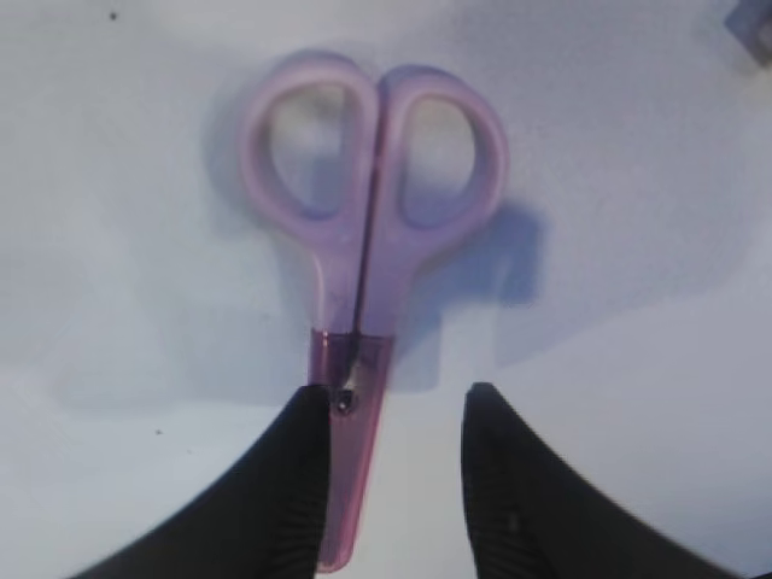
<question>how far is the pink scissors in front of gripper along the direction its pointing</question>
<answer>1.6 cm</answer>
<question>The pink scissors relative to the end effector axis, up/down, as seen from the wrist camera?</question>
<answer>3.2 cm up</answer>
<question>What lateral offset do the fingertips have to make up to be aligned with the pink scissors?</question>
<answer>0.6 cm left</answer>
